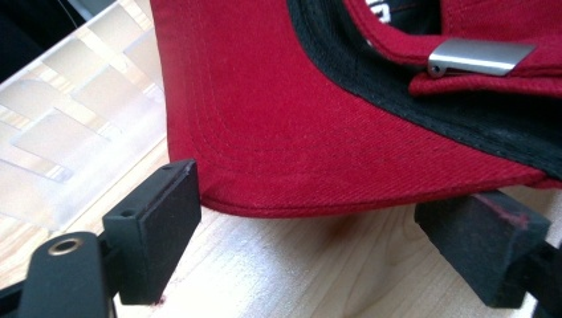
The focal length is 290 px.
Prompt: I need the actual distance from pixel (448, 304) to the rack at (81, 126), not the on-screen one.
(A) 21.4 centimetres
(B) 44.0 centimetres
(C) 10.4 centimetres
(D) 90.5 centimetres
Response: A

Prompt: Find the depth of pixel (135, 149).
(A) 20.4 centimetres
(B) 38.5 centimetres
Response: A

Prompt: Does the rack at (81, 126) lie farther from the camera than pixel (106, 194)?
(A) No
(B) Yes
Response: A

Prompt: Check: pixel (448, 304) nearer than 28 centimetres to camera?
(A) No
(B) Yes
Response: B

